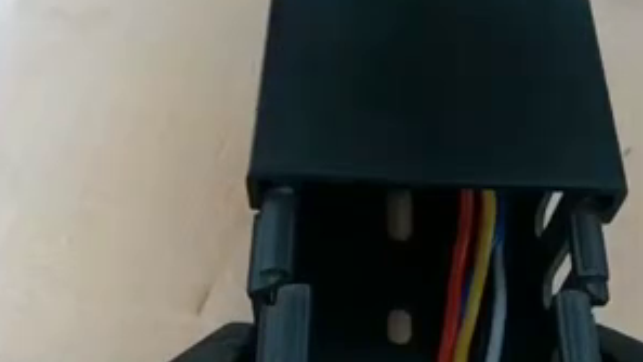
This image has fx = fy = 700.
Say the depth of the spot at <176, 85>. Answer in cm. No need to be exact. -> Maybe 17 centimetres.
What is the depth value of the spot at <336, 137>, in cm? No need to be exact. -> 10 centimetres, roughly.
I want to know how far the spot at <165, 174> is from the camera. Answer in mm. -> Somewhere near 155 millimetres.
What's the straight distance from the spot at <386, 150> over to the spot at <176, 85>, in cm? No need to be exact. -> The distance is about 8 centimetres.
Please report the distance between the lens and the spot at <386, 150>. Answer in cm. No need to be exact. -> Close to 10 centimetres.
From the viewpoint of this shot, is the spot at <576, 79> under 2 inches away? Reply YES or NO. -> NO.
